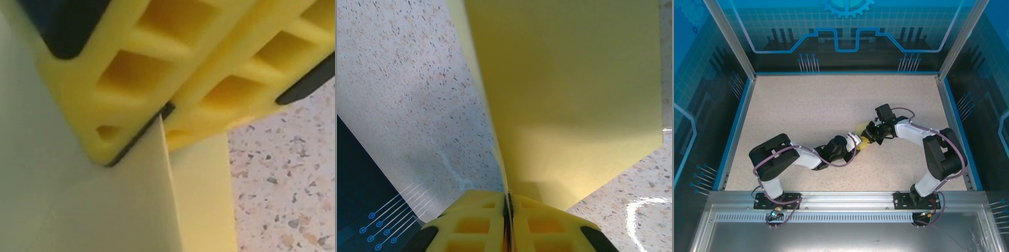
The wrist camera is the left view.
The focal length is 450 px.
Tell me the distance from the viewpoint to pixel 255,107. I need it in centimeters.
8.7 cm

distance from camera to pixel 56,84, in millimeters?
63 mm

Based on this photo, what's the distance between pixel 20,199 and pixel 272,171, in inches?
3.2 in

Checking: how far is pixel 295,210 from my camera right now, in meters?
0.138 m

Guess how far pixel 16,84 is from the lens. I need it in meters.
0.129 m

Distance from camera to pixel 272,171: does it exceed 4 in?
yes

